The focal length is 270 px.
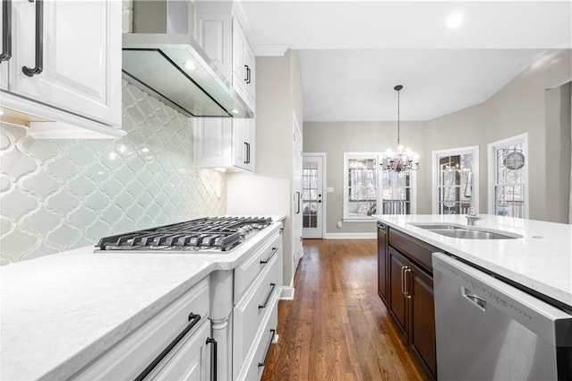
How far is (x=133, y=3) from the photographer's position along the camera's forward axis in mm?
1475

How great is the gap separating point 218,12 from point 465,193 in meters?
5.93

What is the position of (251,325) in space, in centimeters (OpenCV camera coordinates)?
(-16, 63, 128)

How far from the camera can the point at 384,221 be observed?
2.39 m

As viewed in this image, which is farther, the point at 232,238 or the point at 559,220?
the point at 559,220

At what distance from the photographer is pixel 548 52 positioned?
3.92 m

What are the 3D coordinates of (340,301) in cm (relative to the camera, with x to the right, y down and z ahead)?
(57, 115, 286)

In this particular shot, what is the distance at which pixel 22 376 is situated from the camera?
36 centimetres

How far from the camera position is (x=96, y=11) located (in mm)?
835

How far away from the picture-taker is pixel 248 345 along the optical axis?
1235 mm

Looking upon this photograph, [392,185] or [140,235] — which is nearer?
[140,235]

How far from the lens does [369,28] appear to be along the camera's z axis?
269 centimetres

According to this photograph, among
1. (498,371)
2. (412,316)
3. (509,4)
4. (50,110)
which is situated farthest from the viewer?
(509,4)

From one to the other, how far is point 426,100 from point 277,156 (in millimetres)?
4102

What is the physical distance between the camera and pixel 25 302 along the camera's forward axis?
588mm

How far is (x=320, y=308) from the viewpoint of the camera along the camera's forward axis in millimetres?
2688

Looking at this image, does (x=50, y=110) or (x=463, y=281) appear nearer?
(x=50, y=110)

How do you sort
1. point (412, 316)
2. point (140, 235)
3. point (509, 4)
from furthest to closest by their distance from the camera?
point (509, 4) > point (412, 316) > point (140, 235)

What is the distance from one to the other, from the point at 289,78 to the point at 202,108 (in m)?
1.36

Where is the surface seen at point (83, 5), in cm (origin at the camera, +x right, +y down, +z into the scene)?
(-58, -53, 79)

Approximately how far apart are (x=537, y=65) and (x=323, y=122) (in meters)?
3.87

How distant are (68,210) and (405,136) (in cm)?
687

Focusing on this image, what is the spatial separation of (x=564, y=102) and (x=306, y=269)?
14.6 ft
